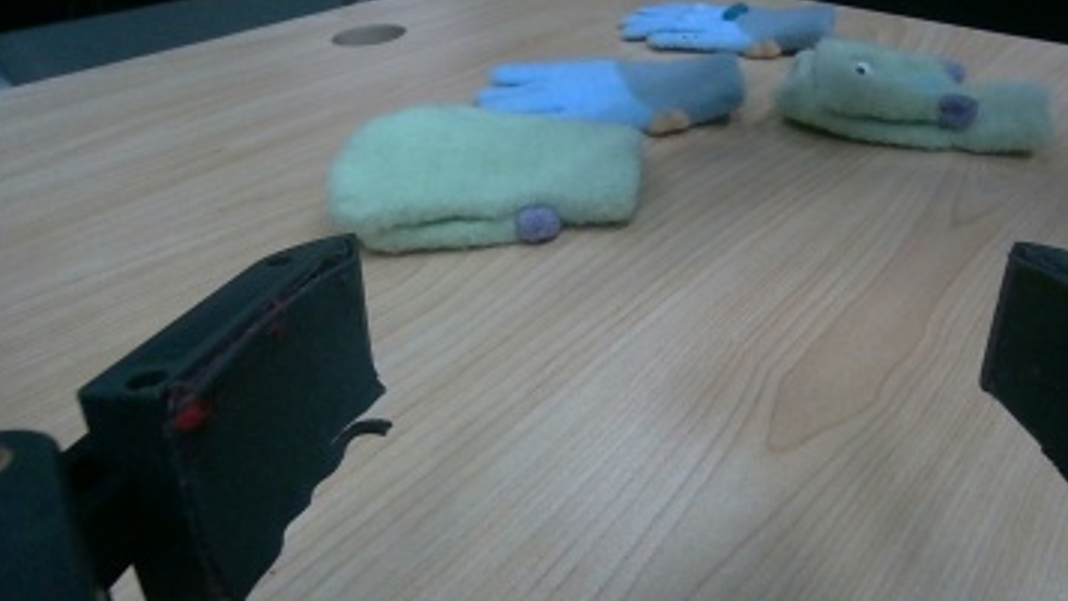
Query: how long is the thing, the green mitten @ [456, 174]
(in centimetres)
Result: 10.9 cm or so.
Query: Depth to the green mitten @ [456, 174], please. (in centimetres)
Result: Estimated at 23.1 cm.
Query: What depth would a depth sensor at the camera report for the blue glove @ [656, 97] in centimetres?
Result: Approximately 30.8 cm.
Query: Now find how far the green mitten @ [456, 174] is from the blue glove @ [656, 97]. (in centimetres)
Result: Straight line: 11.7 cm.
